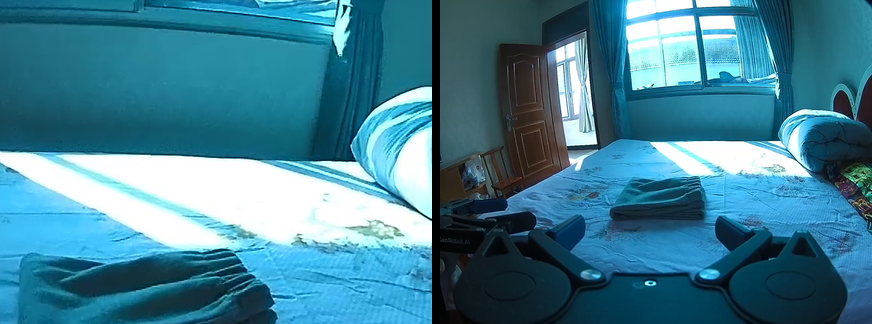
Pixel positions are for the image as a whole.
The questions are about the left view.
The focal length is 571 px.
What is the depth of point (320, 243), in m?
1.01
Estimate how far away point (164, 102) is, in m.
2.01
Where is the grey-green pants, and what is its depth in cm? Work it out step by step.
Position in the image: (143, 307)
Edges: (17, 316), (273, 311)
Apparent size = sqrt((273 - 17)^2 + (316 - 311)^2) = 256 px
Physical size: about 29.5 cm
Depth = focal length * physical size / apparent size = 571 * 29.5 / 256 = 65.8 cm
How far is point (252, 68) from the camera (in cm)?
208.0
